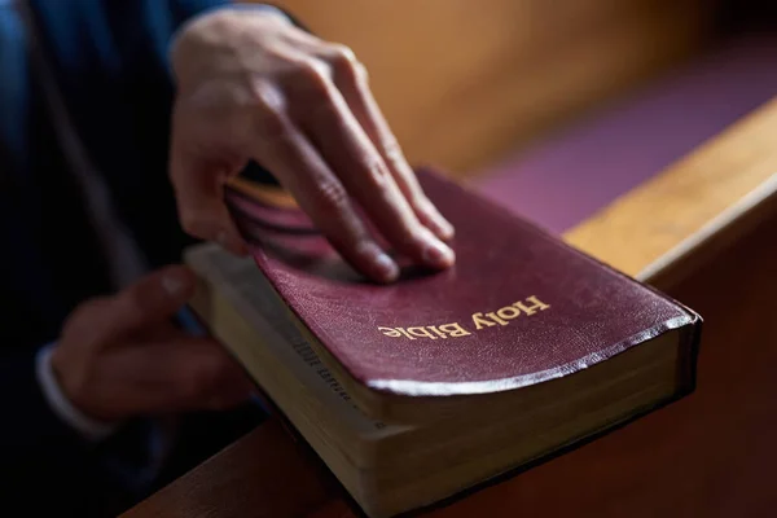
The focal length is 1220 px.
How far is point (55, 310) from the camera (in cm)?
71.6
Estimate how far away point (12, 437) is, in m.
0.629
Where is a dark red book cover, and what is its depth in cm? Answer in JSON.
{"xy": [461, 306], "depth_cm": 49.9}
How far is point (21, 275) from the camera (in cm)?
70.1
